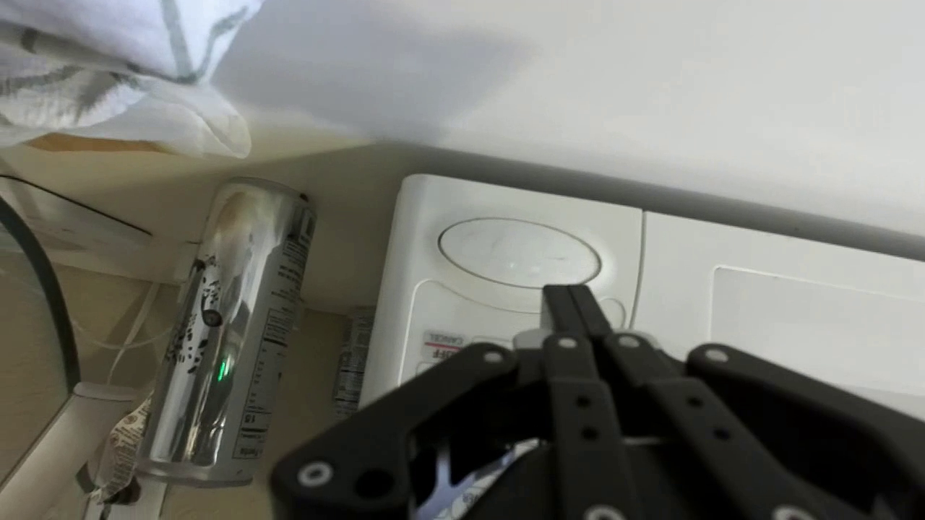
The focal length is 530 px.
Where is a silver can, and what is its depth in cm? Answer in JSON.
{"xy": [230, 333], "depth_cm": 24.8}
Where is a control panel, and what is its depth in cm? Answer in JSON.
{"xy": [427, 304], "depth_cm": 19.3}
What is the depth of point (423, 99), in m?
0.190
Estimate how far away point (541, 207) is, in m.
0.207
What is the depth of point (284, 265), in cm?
26.9
